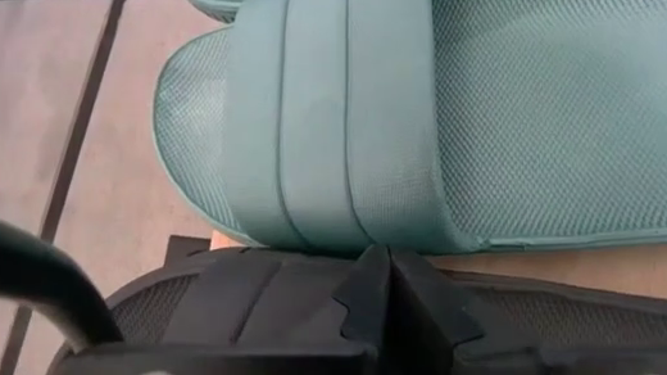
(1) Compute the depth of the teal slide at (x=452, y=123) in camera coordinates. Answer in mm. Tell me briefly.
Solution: In this image, the depth of the teal slide at (x=452, y=123) is roughly 131 mm.
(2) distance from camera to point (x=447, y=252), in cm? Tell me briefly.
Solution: The estimated depth of point (x=447, y=252) from the camera is 12.4 cm.
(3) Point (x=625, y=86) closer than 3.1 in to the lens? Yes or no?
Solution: No
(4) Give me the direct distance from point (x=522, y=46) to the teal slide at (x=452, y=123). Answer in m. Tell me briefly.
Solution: A string stretched from point (x=522, y=46) to the teal slide at (x=452, y=123) would measure 0.035 m.
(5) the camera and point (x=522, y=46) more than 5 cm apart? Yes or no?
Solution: Yes
